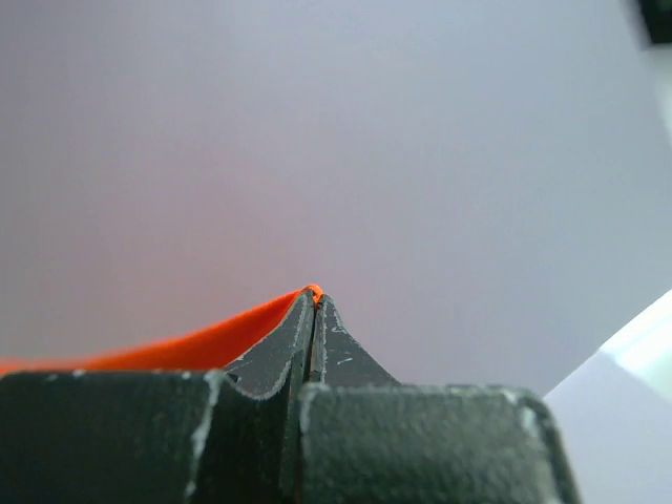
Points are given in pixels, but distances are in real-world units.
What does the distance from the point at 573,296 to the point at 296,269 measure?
1.909 ft

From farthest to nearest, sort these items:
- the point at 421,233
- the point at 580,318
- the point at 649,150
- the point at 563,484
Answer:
1. the point at 580,318
2. the point at 649,150
3. the point at 421,233
4. the point at 563,484

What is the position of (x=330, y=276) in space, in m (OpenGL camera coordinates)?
(-0.007, -0.037, -0.697)

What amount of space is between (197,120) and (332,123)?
194 mm

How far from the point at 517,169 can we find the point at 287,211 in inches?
16.00

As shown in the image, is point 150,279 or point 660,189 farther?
point 660,189

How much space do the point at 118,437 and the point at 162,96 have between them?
0.614 m

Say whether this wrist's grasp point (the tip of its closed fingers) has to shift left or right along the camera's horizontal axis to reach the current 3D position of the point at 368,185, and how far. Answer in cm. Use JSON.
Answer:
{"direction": "right", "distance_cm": 6.0}

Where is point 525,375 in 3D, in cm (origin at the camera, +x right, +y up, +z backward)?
(41.5, -26.2, -88.6)

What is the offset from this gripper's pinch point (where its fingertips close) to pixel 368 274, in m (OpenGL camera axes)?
(0.064, -0.017, -0.562)

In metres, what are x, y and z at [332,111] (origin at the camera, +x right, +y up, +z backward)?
(-0.003, 0.214, -0.614)

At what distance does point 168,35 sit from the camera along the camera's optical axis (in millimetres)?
532

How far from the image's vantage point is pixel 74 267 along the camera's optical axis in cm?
59.8

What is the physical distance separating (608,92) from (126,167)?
0.793m

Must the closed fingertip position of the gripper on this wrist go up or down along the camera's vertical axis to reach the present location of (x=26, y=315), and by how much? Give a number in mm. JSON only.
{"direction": "down", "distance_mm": 73}

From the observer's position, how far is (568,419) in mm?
873

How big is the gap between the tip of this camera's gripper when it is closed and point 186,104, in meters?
0.515

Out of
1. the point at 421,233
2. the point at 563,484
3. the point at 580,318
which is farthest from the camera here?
the point at 580,318

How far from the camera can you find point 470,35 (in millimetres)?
622

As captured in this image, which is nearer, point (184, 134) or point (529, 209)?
point (184, 134)

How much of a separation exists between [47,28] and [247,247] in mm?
373

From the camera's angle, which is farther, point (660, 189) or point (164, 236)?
point (660, 189)

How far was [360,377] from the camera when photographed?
79 millimetres

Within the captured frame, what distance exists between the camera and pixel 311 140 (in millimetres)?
621

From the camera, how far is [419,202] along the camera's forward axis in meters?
0.691

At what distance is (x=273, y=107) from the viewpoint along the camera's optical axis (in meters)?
0.594

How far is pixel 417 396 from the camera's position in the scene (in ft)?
0.108
